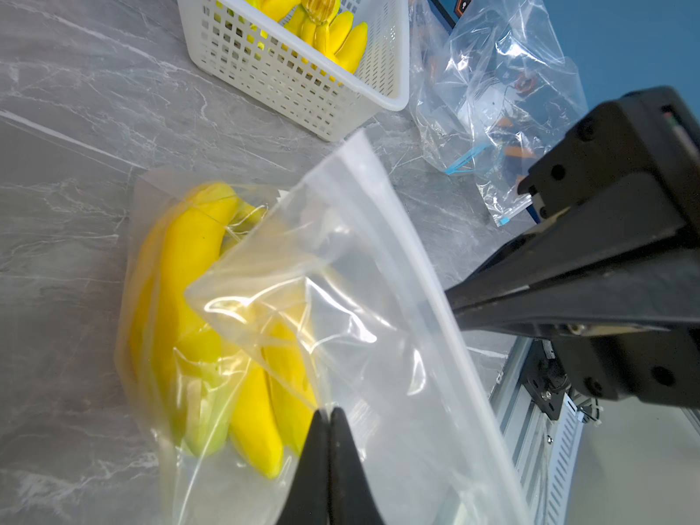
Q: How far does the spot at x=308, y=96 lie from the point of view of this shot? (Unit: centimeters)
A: about 32.1 cm
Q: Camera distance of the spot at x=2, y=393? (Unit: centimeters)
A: about 16.0 cm
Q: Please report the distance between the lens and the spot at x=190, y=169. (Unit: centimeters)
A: about 27.2 cm
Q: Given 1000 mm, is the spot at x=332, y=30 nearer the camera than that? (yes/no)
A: yes
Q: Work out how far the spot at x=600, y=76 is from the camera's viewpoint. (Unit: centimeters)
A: about 55.5 cm
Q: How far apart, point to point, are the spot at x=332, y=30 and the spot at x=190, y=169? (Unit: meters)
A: about 0.293 m
